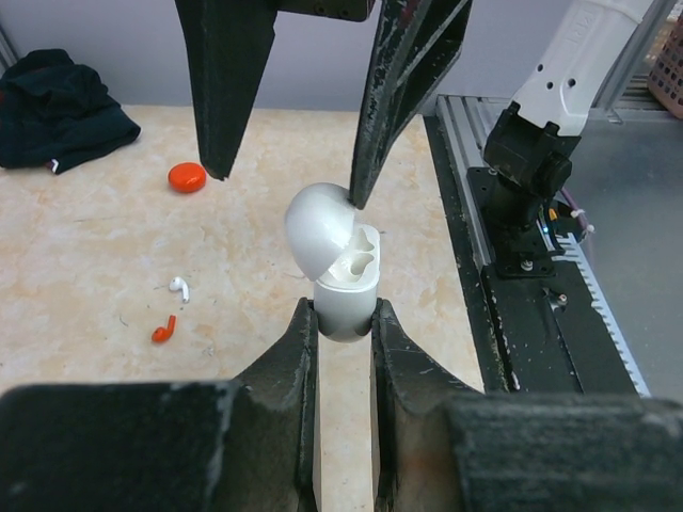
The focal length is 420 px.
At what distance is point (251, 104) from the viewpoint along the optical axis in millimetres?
156

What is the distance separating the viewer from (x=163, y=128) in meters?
0.651

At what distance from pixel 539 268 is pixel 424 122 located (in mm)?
334

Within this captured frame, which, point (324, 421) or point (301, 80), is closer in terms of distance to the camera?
point (324, 421)

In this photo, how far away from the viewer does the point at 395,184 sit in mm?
585

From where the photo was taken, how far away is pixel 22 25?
0.650m

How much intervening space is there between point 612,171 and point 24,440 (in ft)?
2.419

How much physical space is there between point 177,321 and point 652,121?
0.820 m

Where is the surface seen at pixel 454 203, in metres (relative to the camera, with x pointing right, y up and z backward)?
(0.150, 0.075, -0.583)

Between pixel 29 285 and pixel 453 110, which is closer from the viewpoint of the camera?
pixel 29 285

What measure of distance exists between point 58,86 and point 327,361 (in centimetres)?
55.2

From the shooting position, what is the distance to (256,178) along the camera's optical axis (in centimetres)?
58.0

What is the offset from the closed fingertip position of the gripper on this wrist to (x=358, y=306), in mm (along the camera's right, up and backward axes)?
(2, 4, 27)

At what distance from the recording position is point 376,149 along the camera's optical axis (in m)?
0.126

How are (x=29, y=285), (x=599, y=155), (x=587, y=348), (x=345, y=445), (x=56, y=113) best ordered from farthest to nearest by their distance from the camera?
(x=599, y=155), (x=56, y=113), (x=29, y=285), (x=587, y=348), (x=345, y=445)

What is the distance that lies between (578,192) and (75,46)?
2.671 ft

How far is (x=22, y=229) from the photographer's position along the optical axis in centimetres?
50.0

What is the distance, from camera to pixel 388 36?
110 millimetres

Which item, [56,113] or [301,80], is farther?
[301,80]

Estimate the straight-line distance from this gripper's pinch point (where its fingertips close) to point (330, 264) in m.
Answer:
0.032

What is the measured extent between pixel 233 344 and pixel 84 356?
141 mm

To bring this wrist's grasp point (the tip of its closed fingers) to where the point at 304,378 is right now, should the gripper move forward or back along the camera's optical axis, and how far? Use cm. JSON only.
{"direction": "back", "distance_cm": 6.3}

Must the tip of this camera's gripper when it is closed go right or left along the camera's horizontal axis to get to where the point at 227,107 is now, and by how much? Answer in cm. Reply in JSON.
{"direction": "left", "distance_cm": 4.1}

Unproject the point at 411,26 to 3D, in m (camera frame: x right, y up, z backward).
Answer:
(0.017, 0.060, -0.108)

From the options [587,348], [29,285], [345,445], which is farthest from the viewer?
[29,285]

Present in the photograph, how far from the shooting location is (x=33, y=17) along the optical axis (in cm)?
64.1

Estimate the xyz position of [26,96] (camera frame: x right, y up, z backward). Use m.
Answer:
(-0.455, 0.227, -0.585)
